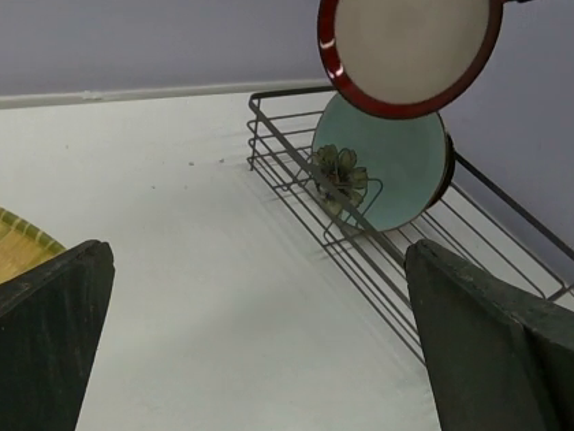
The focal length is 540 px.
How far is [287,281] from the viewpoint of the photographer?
616 millimetres

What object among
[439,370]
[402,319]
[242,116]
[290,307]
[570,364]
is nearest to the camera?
[570,364]

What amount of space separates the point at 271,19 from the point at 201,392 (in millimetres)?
616

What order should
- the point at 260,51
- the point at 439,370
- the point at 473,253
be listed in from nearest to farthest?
the point at 439,370, the point at 473,253, the point at 260,51

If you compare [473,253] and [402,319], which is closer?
[402,319]

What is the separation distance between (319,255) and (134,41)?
40.3cm

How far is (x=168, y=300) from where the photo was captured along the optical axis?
0.54 metres

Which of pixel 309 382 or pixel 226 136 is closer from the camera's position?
pixel 309 382

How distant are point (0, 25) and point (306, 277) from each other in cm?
47.8

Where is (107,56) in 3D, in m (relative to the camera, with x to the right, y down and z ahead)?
(-0.255, -0.225, 0.744)

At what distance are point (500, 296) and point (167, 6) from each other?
0.74 m

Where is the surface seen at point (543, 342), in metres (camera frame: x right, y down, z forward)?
(0.037, 0.018, 0.078)

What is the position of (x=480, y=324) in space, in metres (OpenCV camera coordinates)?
(0.036, 0.020, 0.100)

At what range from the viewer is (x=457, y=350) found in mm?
114

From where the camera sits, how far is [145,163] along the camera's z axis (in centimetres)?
68.1

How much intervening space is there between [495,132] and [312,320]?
514 mm

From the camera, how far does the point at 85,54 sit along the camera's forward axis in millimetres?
721

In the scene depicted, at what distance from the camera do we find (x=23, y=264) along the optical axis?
496 mm

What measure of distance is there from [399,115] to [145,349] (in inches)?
13.24

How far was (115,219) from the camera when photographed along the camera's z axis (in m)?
0.60

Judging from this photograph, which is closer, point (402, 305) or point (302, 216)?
point (402, 305)

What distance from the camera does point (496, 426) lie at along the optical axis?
9.4 cm

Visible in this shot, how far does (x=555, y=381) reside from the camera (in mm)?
74
